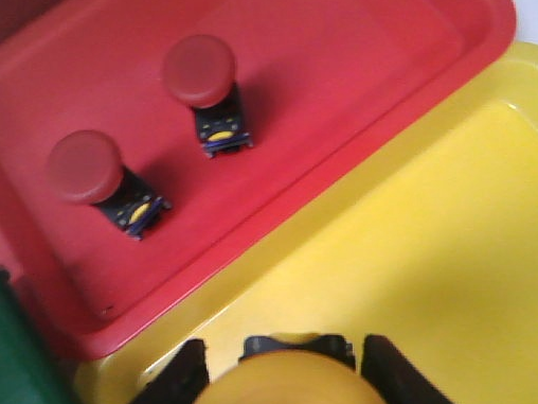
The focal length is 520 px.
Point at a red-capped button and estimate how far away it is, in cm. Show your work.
Pixel: (198, 70)
Edges: (199, 35), (199, 107)
Size in pixels = 107 - 35 = 72 px
True size ~ 3.7 cm
Distance from the camera = focal length * true size / size in pixels = 520 * 3.7 / 72 = 26.7 cm
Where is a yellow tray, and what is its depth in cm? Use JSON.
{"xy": [469, 245], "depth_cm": 30.3}
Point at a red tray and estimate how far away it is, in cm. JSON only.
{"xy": [340, 70], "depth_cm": 34.0}
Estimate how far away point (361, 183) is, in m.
0.31
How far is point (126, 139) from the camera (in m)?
0.34
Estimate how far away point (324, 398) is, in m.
0.08
